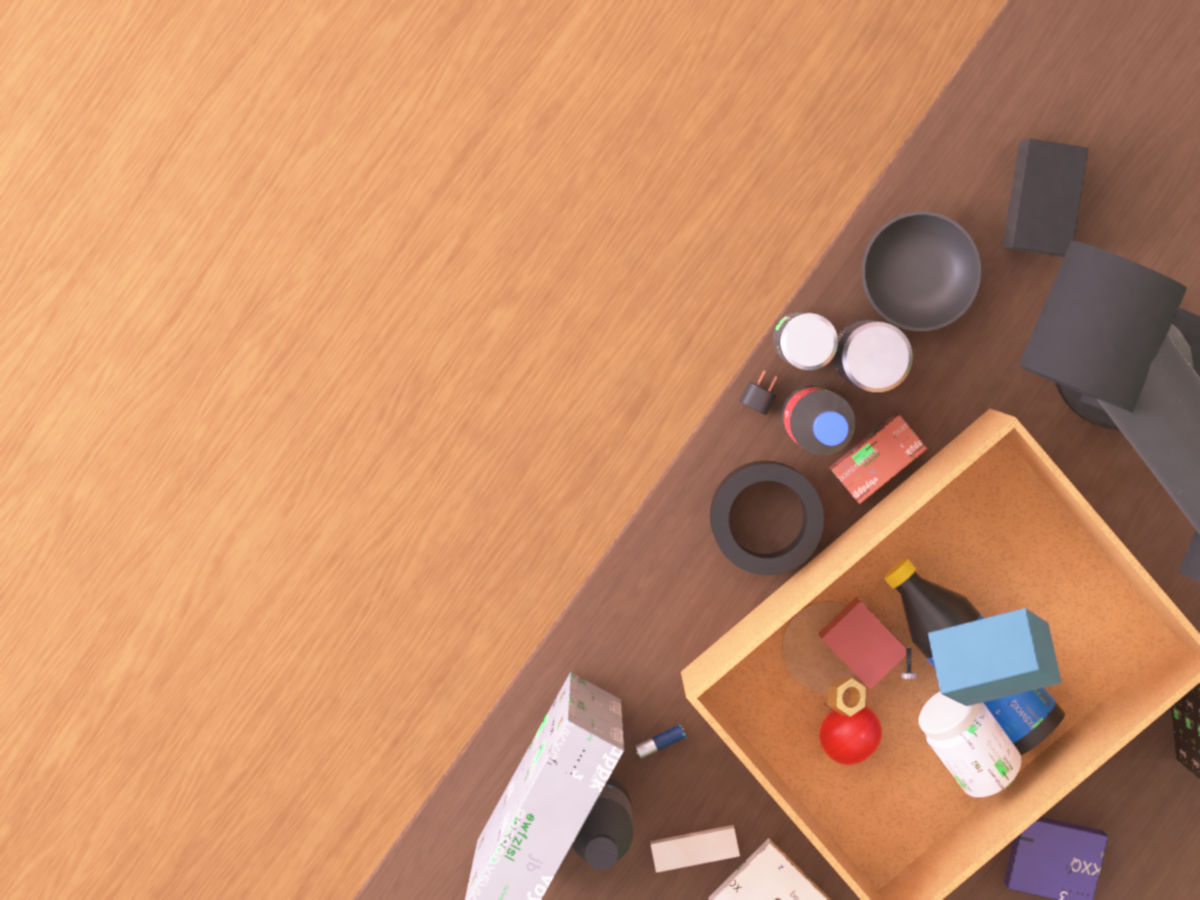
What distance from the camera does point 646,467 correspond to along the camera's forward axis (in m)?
3.504

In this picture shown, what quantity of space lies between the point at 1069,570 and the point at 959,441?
0.581ft

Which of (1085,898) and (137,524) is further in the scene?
(137,524)

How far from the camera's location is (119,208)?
3484mm

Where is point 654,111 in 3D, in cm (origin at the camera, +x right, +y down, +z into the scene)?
(6.7, -41.3, 347.8)

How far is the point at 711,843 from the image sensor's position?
2.812 m

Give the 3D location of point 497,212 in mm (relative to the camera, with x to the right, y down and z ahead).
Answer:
(-125, -291, 3485)

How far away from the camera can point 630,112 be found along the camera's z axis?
11.410ft

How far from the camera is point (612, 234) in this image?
3487 mm

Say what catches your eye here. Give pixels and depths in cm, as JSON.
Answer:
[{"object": "nut", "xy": [855, 696], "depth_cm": 276.4}, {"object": "box", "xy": [878, 458], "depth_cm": 276.8}]

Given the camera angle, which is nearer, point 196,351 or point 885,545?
point 885,545

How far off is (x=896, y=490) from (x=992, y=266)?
23.9 cm

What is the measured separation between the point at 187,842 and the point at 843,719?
1097 millimetres

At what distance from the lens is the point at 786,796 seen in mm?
2707

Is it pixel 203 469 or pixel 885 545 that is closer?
pixel 885 545

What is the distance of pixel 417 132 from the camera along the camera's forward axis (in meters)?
3.479

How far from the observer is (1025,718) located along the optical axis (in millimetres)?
2749

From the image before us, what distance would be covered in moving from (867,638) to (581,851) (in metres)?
0.351
